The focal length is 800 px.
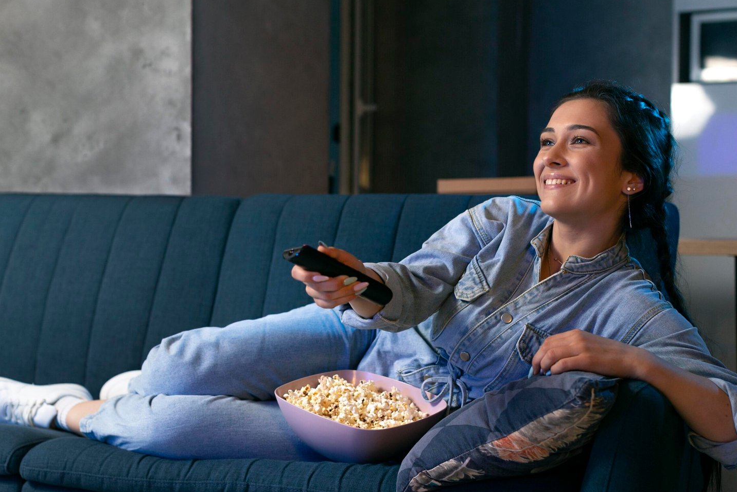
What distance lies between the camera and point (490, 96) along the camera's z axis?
15.9ft

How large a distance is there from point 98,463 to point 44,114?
6.93ft

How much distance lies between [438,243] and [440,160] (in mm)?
3570

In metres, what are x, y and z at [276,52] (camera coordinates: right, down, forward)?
(-0.43, -0.91, 3.74)

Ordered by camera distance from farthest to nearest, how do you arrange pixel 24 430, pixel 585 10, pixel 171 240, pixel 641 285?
pixel 585 10 → pixel 171 240 → pixel 24 430 → pixel 641 285

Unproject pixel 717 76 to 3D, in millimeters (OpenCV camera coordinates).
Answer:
(1617, -784, 3725)

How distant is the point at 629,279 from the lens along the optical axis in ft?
4.70

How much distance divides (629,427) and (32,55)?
289 centimetres

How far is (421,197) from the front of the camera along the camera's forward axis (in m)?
2.03

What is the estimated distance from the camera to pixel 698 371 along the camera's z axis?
1.22m

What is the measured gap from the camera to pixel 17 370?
88.4 inches

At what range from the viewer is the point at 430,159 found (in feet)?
16.9

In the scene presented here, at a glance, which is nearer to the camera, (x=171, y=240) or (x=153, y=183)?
(x=171, y=240)

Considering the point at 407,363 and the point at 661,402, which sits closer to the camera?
the point at 661,402

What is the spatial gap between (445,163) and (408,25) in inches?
36.8

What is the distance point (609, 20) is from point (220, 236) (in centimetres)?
373

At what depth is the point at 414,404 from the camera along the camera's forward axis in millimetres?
1451

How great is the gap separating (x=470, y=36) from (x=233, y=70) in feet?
6.66

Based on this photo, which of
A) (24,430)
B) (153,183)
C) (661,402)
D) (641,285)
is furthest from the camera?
(153,183)

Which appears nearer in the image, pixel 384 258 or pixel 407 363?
pixel 407 363

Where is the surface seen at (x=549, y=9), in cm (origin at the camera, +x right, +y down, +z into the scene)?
(118, -154, 521)

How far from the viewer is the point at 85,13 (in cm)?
310

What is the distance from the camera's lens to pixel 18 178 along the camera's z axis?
3251 millimetres
